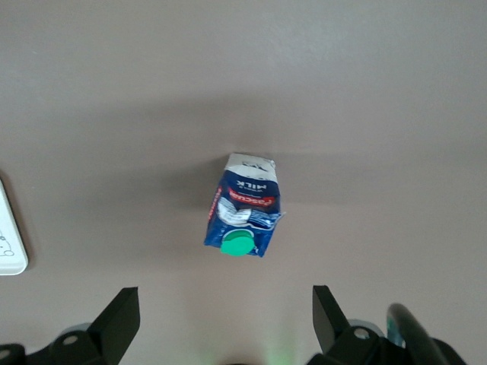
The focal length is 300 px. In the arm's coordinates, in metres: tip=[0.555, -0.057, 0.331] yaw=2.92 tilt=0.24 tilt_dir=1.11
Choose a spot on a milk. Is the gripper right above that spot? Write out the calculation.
Milk: at (243, 215)
Spot straight below the gripper: (246, 158)
Gap right in the image ≈ 0.003 m
Gap up in the image ≈ -0.021 m
Image right, in the arm's axes = (cos(yaw), sin(yaw)) = (cos(2.92), sin(2.92)) = (-0.976, 0.220)
Image up, in the arm's axes = (-sin(yaw), cos(yaw)) = (-0.220, -0.976)
Move = gap right × image right + gap up × image up = 0.003 × (-0.976, 0.220) + (-0.021) × (-0.220, -0.976) = (0.002, 0.021) m
Goal = tip + move = (0.555, -0.057) + (0.002, 0.021) = (0.557, -0.036) m
Distance to move = √(0.002² + 0.021²) = 0.021 m
Lined up (within 0.02 m)? 0.021 ≥ 0.02, so no
